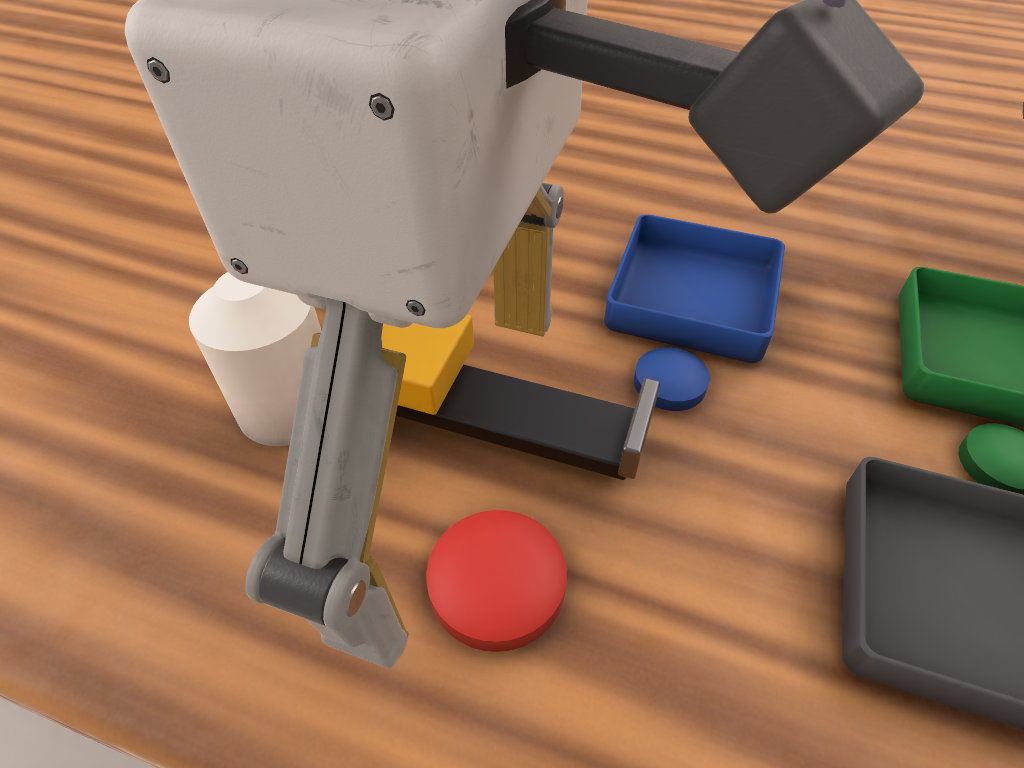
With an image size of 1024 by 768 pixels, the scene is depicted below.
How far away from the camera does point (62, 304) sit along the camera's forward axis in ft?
1.645

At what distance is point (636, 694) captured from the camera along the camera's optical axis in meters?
0.316

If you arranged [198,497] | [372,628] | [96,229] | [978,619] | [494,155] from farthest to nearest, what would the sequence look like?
[96,229] → [198,497] → [978,619] → [372,628] → [494,155]

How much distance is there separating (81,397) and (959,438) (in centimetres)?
56.2

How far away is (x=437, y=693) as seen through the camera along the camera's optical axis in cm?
31.6

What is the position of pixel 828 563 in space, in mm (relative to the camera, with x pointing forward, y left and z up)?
(359, -170, -96)

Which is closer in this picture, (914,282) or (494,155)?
(494,155)

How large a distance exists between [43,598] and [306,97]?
0.358m

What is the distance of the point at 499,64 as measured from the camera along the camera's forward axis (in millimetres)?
122

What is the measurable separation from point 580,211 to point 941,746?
0.438 meters

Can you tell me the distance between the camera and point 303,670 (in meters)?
0.324

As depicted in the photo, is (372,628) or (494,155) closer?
(494,155)

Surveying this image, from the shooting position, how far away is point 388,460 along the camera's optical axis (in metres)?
0.405

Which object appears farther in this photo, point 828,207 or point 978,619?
point 828,207

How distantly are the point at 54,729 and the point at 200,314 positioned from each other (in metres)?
1.000

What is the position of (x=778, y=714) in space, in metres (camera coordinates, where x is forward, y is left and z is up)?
(0.309, -0.123, -0.153)

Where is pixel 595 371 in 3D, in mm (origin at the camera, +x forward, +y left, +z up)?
(453, -57, 8)

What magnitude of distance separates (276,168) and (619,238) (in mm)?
458

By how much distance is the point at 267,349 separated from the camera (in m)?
0.355

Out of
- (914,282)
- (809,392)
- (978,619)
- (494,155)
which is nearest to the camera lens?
(494,155)

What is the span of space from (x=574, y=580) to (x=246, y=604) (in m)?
0.171

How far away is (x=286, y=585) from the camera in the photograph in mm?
159

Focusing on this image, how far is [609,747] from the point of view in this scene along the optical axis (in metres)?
0.301
